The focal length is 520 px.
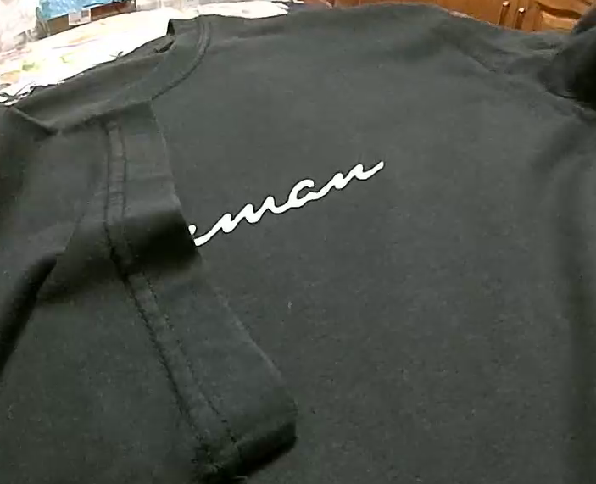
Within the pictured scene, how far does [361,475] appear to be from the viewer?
10.9cm

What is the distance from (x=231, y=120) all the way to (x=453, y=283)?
12.1cm

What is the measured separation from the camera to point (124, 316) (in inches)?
5.48

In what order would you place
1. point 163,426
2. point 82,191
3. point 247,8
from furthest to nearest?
point 247,8, point 82,191, point 163,426

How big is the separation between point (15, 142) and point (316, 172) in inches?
4.72

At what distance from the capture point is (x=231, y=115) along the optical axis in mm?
229

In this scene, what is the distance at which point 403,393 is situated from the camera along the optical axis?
0.414 feet

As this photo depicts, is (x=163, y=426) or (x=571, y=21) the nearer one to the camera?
(x=163, y=426)

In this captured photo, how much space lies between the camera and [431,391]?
0.127m

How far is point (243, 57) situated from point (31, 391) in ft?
0.709

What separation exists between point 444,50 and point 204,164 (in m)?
0.182

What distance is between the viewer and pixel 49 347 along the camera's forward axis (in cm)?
13.0

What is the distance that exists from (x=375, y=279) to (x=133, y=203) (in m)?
0.080

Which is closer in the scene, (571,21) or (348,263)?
(348,263)

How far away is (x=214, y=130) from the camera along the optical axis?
8.61 inches

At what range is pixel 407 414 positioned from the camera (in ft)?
0.399

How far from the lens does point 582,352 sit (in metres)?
0.137

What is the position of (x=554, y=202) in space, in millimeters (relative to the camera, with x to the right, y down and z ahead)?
(101, -20, 191)

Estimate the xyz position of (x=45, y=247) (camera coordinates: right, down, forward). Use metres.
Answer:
(-0.079, -0.001, 0.154)

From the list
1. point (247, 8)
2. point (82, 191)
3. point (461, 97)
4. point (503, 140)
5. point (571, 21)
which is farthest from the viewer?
point (247, 8)

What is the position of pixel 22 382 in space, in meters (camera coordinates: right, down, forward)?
(-0.072, 0.034, 0.121)

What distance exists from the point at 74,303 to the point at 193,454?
0.062 meters

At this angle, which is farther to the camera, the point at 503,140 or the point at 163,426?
the point at 503,140
